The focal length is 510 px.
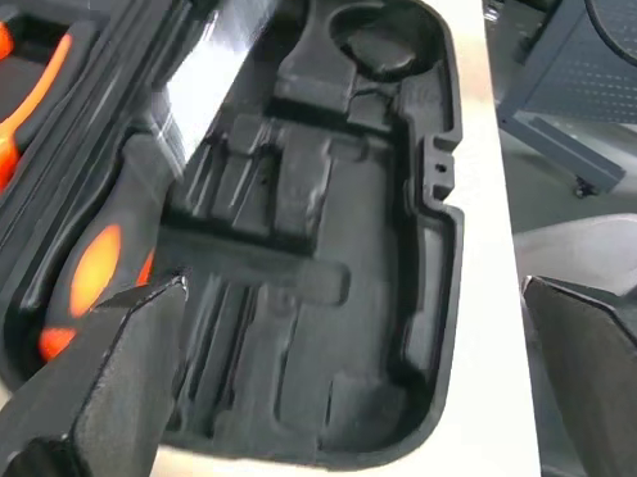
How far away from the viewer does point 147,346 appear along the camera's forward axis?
80 mm

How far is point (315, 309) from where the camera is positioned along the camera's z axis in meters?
0.182

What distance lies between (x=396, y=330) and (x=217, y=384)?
0.066m

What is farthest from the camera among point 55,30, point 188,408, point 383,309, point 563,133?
point 563,133

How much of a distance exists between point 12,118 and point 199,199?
0.074 metres

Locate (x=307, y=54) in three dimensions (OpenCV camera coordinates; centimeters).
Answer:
(-0.5, -8.6, 24.2)

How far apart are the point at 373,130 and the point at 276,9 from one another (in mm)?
87

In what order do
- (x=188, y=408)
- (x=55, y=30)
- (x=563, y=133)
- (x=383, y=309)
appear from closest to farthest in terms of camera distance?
(x=188, y=408) < (x=383, y=309) < (x=55, y=30) < (x=563, y=133)

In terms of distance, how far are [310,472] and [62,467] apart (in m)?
0.112

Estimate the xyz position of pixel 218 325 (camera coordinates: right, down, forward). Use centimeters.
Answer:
(-3.3, 2.9, 16.7)

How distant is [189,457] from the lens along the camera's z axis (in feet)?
0.498

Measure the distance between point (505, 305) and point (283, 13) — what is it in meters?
0.183

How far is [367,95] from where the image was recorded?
245mm

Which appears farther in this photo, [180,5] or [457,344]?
[180,5]

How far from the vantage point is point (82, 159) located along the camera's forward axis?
6.98 inches

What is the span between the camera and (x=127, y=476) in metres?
0.070

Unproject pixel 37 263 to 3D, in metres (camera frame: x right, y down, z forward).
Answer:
(-0.087, 0.008, 0.155)

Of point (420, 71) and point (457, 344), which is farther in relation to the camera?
point (420, 71)

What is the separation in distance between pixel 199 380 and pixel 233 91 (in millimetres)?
137

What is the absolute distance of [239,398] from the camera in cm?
14.4

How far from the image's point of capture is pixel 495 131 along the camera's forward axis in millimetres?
267

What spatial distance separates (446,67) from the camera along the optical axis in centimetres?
25.3

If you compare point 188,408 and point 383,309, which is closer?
point 188,408
